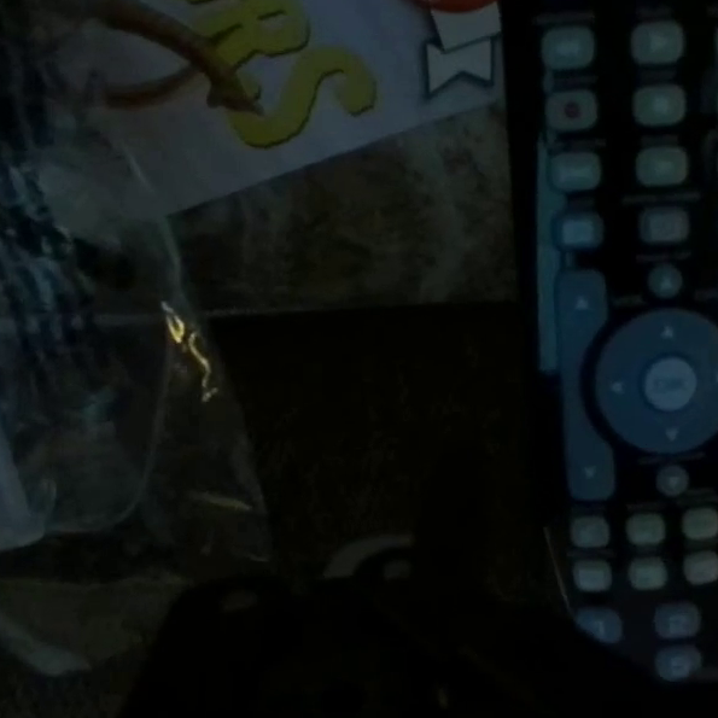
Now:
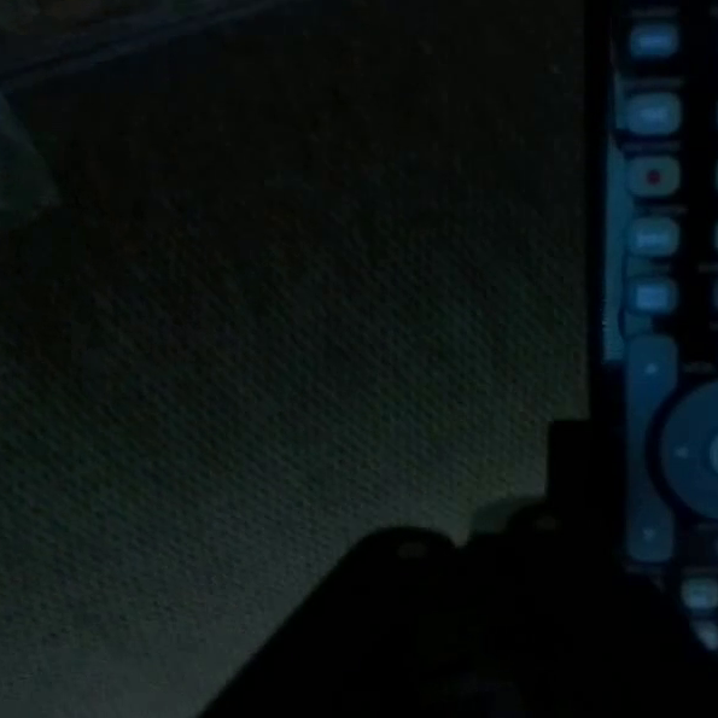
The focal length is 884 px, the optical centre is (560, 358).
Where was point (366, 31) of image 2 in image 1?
hidden
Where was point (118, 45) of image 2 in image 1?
[354, 338]
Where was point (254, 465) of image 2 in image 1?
out of view
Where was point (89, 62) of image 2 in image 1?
[320, 352]
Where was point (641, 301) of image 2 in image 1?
moved
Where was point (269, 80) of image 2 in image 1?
[513, 448]
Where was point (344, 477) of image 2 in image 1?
out of view
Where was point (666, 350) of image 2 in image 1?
moved
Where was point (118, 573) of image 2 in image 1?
out of view
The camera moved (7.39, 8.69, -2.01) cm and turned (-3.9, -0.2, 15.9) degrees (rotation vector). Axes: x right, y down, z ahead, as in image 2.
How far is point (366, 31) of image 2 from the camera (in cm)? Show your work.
Match in image 1: hidden, so can't triangulate
Estimated depth ≈ 25.2 cm
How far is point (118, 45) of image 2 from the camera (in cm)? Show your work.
Match in image 1: (354, 338)
Lens distortion: small
Without the rotation = (354, 338) rotated by (3.9, 0.2, -15.9) degrees = (351, 335)
Disparity in y = 335 − 45 = 290 px
Pixels from centre = 335 − 358 = -23 px
Depth = (focal length × move down − pixels from centre × move ahead) / disparity = (884 × 8.69 − (-23) × (-2.01)) / 290 = (7681.96 − 46.23) / 290 = 7635.73 / 290 = 26.3 cm
